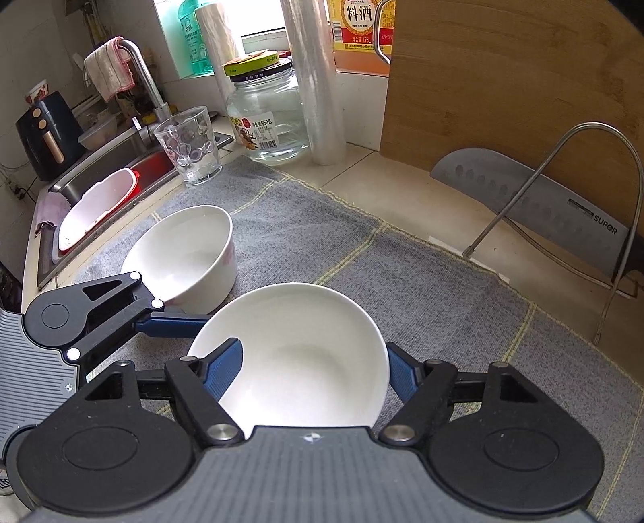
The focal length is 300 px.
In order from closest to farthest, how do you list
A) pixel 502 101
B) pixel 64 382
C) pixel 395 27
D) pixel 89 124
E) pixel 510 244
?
pixel 64 382 < pixel 502 101 < pixel 395 27 < pixel 510 244 < pixel 89 124

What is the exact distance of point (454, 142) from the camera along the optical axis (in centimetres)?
20.3

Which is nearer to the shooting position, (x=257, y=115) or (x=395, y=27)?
(x=395, y=27)

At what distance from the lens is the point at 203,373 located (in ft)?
0.321

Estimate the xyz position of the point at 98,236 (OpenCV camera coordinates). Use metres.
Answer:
(-0.330, -0.061, 0.378)

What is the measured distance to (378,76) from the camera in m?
0.286

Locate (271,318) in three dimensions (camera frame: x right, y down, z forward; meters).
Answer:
(-0.022, 0.023, 0.164)

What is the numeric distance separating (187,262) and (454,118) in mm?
270

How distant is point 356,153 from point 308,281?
21.5 centimetres

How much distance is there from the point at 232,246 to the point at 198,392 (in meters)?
0.165

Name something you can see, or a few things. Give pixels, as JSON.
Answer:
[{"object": "sink", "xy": [101, 181]}, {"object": "drinking glass", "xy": [191, 145]}]

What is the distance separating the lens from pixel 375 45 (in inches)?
8.23

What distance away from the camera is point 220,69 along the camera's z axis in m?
0.356

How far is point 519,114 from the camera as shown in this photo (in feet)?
0.507

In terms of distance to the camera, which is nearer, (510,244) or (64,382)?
(64,382)

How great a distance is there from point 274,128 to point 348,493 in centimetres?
37.8

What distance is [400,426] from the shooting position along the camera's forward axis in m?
0.058

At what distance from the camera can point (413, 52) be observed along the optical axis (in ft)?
0.608
